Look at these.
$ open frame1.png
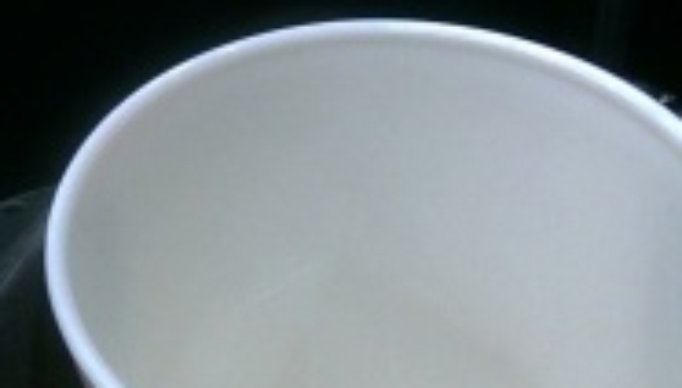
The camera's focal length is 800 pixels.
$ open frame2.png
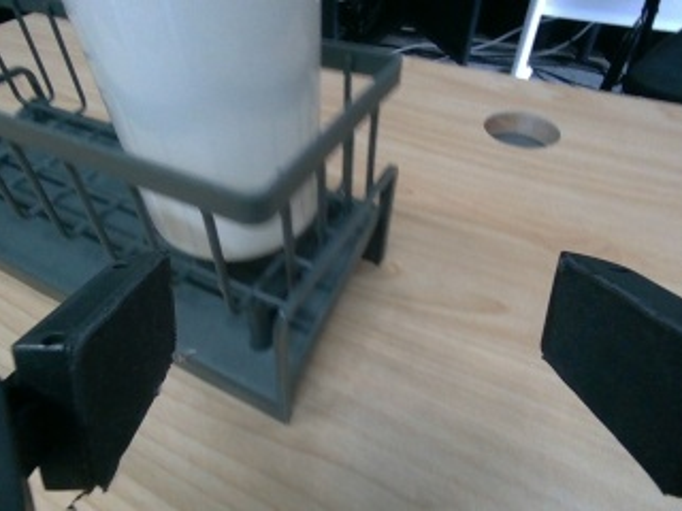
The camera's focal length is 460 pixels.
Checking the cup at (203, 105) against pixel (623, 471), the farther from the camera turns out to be pixel (623, 471).
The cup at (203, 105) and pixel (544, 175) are 23.4 centimetres apart.
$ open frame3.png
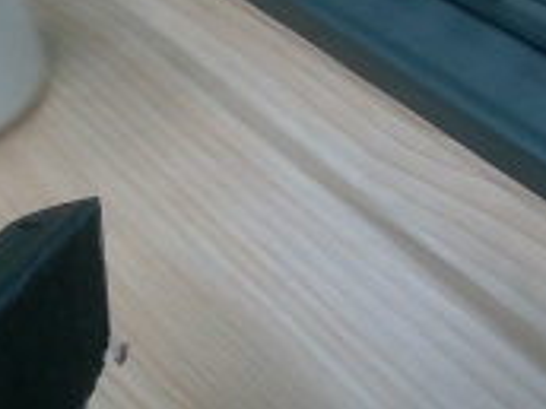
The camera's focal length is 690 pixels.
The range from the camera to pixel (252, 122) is 21.9 centimetres.
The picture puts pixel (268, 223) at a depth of 19.4 centimetres.
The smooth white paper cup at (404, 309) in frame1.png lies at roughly 13.8 centimetres from the camera.
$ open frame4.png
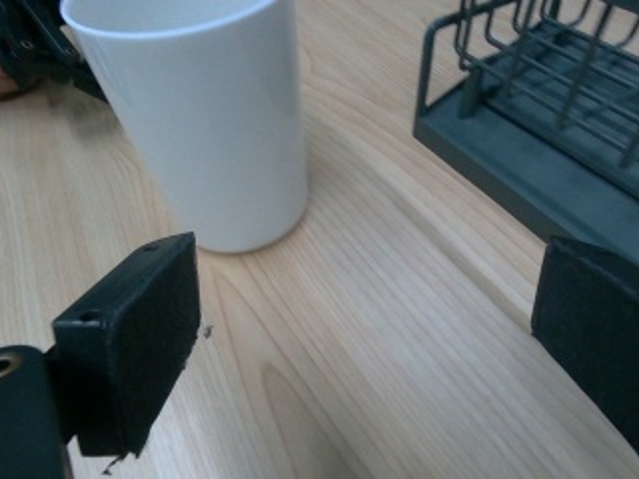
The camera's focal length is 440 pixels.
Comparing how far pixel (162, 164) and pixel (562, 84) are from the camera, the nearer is pixel (162, 164).
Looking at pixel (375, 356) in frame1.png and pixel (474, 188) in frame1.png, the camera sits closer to pixel (474, 188) in frame1.png.
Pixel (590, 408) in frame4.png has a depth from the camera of 14.3 centimetres.
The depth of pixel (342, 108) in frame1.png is 11.3 centimetres.
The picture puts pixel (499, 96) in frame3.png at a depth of 19.5 centimetres.
